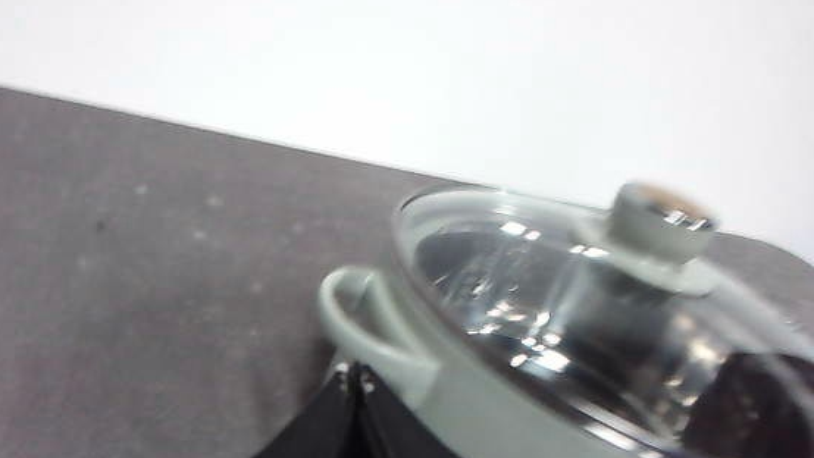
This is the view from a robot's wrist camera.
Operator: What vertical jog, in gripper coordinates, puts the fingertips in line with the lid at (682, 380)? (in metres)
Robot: It's 0.137 metres down in the gripper's frame.
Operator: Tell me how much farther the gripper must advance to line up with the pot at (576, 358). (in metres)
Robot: Roughly 0.250 metres ahead of the tips.
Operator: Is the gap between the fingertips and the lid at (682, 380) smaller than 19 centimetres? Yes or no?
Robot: no
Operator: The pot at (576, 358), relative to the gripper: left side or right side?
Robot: It's right for the pot at (576, 358).
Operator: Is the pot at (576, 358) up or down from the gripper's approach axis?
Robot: It's down in the gripper's frame.
